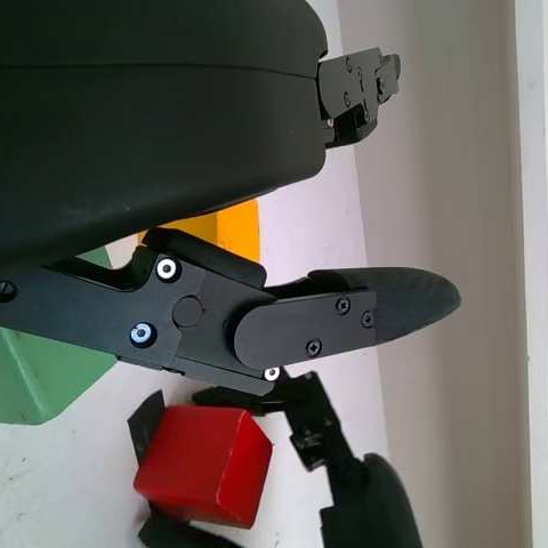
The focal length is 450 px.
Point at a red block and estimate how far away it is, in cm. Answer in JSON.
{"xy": [203, 468], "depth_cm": 20.3}
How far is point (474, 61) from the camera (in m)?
0.547
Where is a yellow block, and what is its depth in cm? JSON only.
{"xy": [232, 228], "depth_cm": 22.8}
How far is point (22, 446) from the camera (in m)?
0.157
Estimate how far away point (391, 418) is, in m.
0.717
